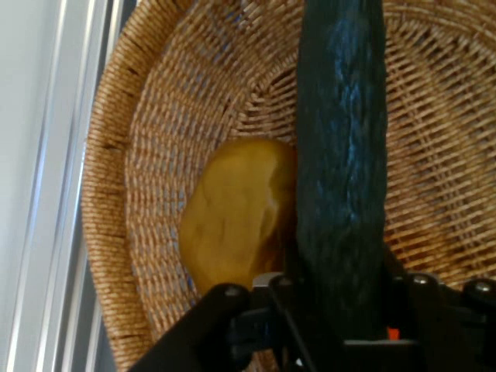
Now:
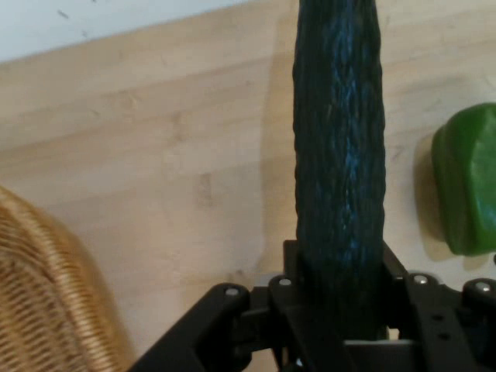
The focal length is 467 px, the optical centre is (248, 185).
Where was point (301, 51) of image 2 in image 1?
moved
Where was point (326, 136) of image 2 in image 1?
moved
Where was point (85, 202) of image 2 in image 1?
out of view
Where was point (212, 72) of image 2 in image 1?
out of view
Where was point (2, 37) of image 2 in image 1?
out of view
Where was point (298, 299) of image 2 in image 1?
on the gripper
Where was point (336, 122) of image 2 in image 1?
moved
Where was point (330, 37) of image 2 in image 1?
moved
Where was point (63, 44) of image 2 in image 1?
out of view
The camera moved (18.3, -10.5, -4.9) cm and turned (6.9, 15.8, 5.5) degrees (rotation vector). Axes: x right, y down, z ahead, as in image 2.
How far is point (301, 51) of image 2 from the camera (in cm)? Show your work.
Same point in image 1: it moved, so can't triangulate
Depth by eye: about 15.6 cm
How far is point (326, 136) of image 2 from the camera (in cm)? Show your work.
Same point in image 1: it moved, so can't triangulate
Depth by eye: about 14.9 cm
